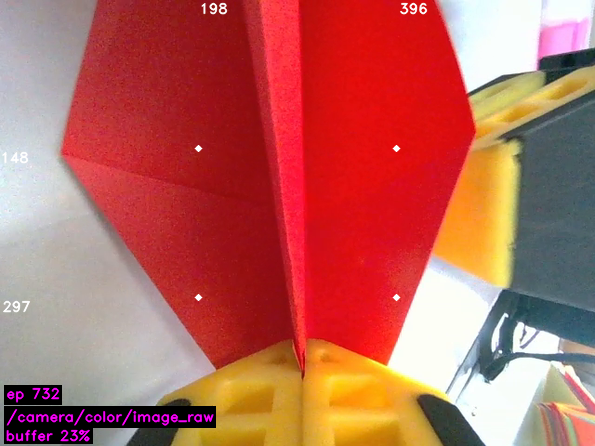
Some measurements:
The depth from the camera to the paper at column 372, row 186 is 3 inches.
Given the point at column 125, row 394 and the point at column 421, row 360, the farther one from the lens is the point at column 421, row 360.
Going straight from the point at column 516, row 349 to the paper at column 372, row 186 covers 14 inches.
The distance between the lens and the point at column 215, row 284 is 3 inches.
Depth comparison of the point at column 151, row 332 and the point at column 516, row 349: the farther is the point at column 516, row 349.
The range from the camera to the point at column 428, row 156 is 3 inches.
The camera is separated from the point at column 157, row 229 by 3 inches.
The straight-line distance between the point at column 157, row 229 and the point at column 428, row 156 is 2 inches.
